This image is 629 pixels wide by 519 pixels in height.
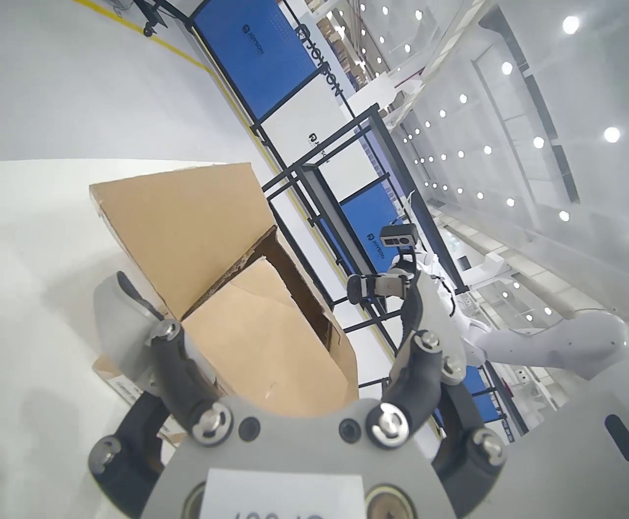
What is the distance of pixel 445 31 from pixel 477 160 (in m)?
2.685

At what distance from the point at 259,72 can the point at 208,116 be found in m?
1.070

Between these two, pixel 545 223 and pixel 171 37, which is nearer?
pixel 171 37

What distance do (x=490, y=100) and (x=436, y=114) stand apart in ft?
4.397

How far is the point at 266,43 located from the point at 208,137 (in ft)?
5.196

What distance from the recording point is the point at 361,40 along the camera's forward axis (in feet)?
14.741

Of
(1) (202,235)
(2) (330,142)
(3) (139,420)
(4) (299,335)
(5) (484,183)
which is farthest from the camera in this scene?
(5) (484,183)

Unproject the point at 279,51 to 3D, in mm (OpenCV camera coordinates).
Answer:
(-239, -2414, 2554)

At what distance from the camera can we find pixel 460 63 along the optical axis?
13.211ft

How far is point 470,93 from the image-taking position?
422.0 cm

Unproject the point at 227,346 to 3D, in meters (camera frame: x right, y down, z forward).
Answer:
(-0.069, 0.078, 0.221)

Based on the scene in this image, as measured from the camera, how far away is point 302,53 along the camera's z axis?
251.2 cm

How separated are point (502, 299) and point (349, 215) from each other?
4.653 meters

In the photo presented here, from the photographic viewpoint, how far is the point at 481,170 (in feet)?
16.480

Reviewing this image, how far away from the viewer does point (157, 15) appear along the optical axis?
2009 mm

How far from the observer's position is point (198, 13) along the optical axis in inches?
102.75

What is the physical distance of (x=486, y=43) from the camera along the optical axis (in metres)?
3.403

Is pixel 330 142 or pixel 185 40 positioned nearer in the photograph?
pixel 330 142

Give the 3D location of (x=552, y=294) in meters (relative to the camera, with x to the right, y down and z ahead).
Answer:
(4.713, 0.562, 4.075)

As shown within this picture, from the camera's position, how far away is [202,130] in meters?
1.963

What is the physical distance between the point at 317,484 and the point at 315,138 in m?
3.145

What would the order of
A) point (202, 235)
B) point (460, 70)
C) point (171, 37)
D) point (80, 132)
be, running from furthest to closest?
point (460, 70) → point (171, 37) → point (80, 132) → point (202, 235)

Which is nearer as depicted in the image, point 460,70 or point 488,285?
point 460,70
